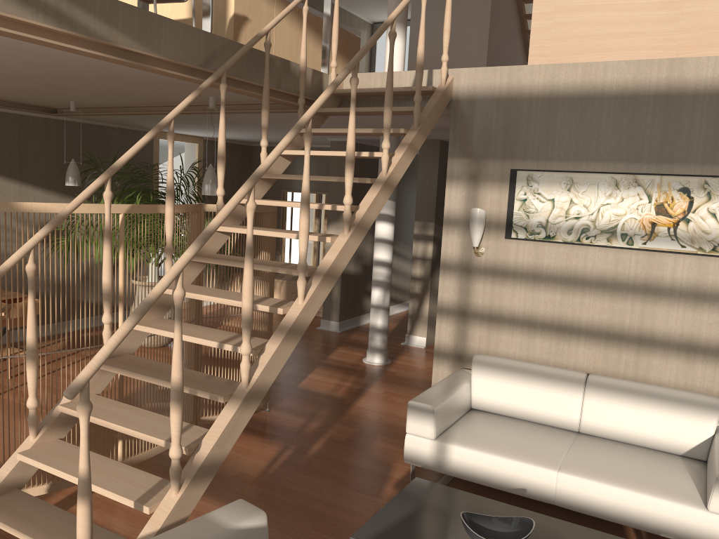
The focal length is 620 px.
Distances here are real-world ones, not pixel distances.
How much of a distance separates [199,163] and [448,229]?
16.7ft

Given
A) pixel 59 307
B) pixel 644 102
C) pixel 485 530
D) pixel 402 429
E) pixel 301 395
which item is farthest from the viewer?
pixel 59 307

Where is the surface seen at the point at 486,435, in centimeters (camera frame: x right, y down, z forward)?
(75, 98, 367)

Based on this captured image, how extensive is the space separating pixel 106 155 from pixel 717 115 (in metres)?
6.29

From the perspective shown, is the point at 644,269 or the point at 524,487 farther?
the point at 644,269

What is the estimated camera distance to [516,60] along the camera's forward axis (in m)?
9.16

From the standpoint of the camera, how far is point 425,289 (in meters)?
7.24

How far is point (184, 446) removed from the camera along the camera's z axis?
2.64 m

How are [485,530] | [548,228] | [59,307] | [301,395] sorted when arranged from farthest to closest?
[59,307]
[301,395]
[548,228]
[485,530]

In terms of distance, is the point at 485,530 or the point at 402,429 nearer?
the point at 485,530

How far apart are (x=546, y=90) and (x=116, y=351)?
125 inches

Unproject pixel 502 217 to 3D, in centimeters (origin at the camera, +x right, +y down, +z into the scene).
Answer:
(102, -37, 443)

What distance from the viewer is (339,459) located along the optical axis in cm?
416

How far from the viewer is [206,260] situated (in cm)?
360

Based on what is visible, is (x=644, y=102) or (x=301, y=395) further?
(x=301, y=395)

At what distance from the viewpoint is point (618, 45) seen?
4.15 m

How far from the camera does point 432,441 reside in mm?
3621

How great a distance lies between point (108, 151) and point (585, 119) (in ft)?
18.2

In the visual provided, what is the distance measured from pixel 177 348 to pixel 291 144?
2359 mm

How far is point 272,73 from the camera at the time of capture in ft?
14.4

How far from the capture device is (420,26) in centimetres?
404

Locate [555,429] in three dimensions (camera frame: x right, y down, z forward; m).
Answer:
(1.20, 0.98, 3.82)

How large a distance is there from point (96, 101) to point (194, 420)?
330 cm
